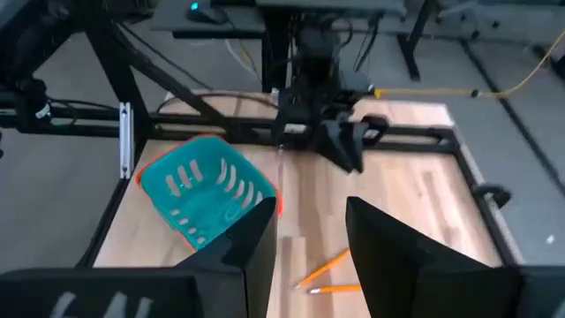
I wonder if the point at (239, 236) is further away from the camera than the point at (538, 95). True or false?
false
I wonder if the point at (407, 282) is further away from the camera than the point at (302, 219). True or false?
false
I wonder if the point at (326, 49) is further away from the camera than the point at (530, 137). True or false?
false
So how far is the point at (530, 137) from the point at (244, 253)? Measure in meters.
2.647 metres
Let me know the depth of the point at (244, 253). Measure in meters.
0.063 metres
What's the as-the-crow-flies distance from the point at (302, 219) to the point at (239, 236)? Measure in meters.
0.501 metres
